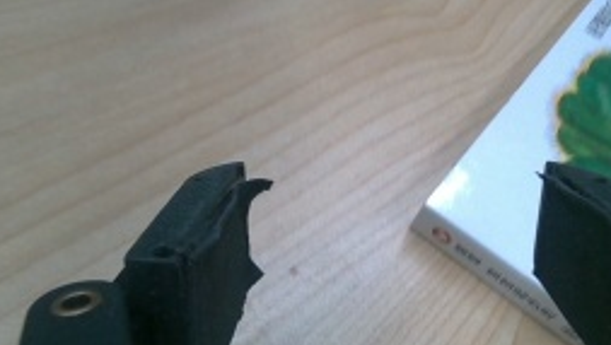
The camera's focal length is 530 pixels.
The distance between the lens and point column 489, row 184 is sixteen centimetres.
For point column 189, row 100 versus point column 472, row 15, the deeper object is point column 472, row 15.
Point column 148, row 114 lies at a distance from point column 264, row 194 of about five centimetres.
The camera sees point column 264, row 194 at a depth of seventeen centimetres.
